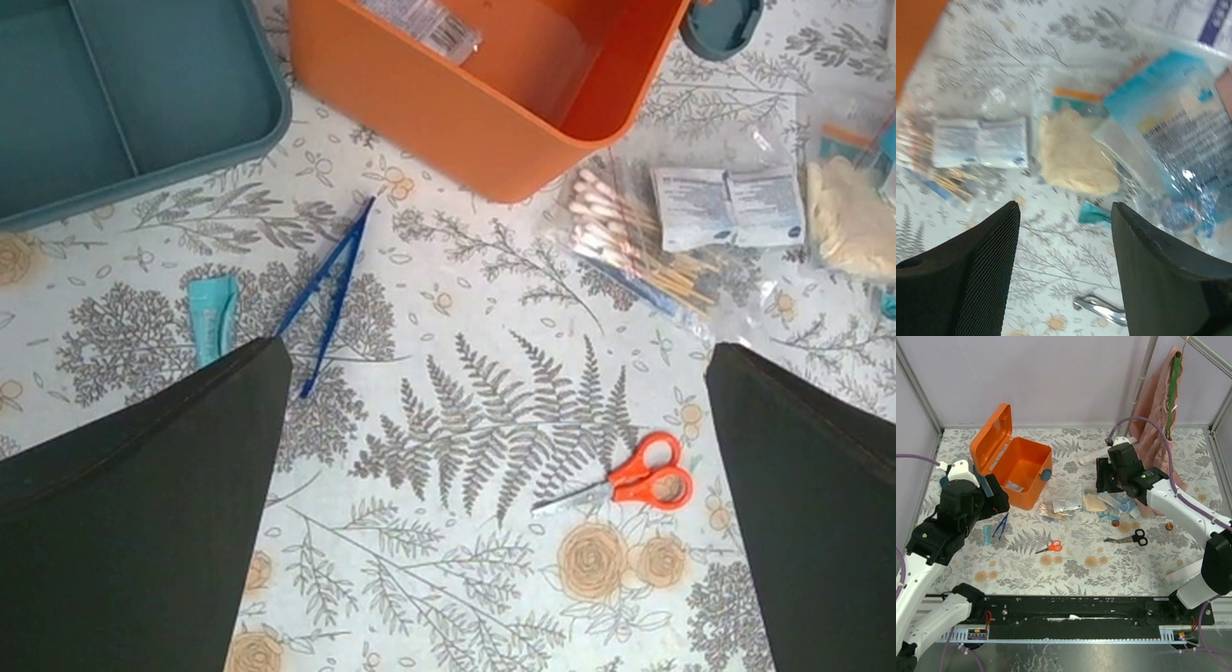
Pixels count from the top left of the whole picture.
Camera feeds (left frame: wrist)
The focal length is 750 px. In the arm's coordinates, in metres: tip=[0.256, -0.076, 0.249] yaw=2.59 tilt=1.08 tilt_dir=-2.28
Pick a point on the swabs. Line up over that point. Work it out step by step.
Swabs: pixel (622, 245)
Going straight down, the gripper lands at: (370, 384)
Error right in the picture ≈ 0.136 m
Error up in the picture ≈ 0.079 m
Picture right, in the arm's axes = (cos(yaw), sin(yaw)) = (cos(2.59), sin(2.59)) = (-0.852, 0.524)
Picture up, in the arm's axes = (-sin(yaw), cos(yaw)) = (-0.524, -0.852)
Move = error right × picture right + error up × picture up = 0.136 × (-0.852, 0.524) + 0.079 × (-0.524, -0.852) = (-0.157, 0.004) m
Goal = tip + move = (0.256, -0.076) + (-0.157, 0.004) = (0.099, -0.072) m
Length of the move = √((-0.157)² + 0.004²) = 0.157 m
Already lined up (within 0.02 m)? 0.157 ≥ 0.02, so no
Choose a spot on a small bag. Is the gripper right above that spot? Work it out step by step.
Small bag: pixel (418, 10)
Going straight down, the gripper lands at: (370, 384)
Error right in the picture ≈ 0.016 m
Error up in the picture ≈ 0.200 m
Picture right, in the arm's axes = (cos(yaw), sin(yaw)) = (cos(2.59), sin(2.59)) = (-0.852, 0.524)
Picture up, in the arm's axes = (-sin(yaw), cos(yaw)) = (-0.524, -0.852)
Move = error right × picture right + error up × picture up = 0.016 × (-0.852, 0.524) + 0.200 × (-0.524, -0.852) = (-0.118, -0.162) m
Goal = tip + move = (0.256, -0.076) + (-0.118, -0.162) = (0.138, -0.238) m
Length of the move = √((-0.118)² + (-0.162)²) = 0.200 m
Lined up (within 0.02 m)? 0.200 ≥ 0.02, so no
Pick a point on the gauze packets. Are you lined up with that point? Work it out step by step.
Gauze packets: pixel (724, 205)
Going straight down, the gripper lands at: (370, 384)
Error right in the picture ≈ 0.201 m
Error up in the picture ≈ 0.106 m
Picture right, in the arm's axes = (cos(yaw), sin(yaw)) = (cos(2.59), sin(2.59)) = (-0.852, 0.524)
Picture up, in the arm's axes = (-sin(yaw), cos(yaw)) = (-0.524, -0.852)
Move = error right × picture right + error up × picture up = 0.201 × (-0.852, 0.524) + 0.106 × (-0.524, -0.852) = (-0.227, 0.015) m
Goal = tip + move = (0.256, -0.076) + (-0.227, 0.015) = (0.029, -0.061) m
Length of the move = √((-0.227)² + 0.015²) = 0.227 m
Lined up (within 0.02 m)? 0.227 ≥ 0.02, so no
